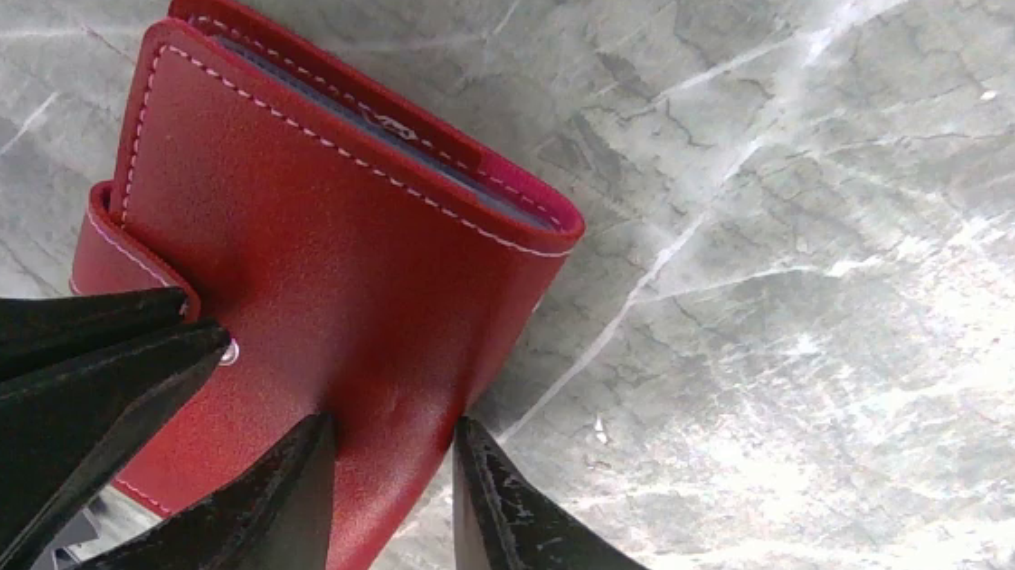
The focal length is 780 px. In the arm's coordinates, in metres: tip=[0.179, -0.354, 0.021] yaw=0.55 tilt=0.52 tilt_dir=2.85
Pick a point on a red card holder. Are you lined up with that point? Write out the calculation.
Red card holder: pixel (351, 234)
Where the gripper would land: (394, 434)
Error right in the picture ~ -0.004 m
Error up in the picture ~ 0.043 m
Picture right, in the arm's axes = (cos(yaw), sin(yaw)) = (cos(0.55), sin(0.55)) = (0.853, 0.523)
Picture up, in the arm's axes = (-sin(yaw), cos(yaw)) = (-0.523, 0.853)
Move = error right * picture right + error up * picture up = -0.004 * (0.853, 0.523) + 0.043 * (-0.523, 0.853) = (-0.026, 0.035) m
Target = tip + move = (0.179, -0.354) + (-0.026, 0.035) = (0.153, -0.319) m
Length of the move = sqrt((-0.026)**2 + 0.035**2) = 0.044 m
Lined up (within 0.02 m)? 0.044 >= 0.02, so no
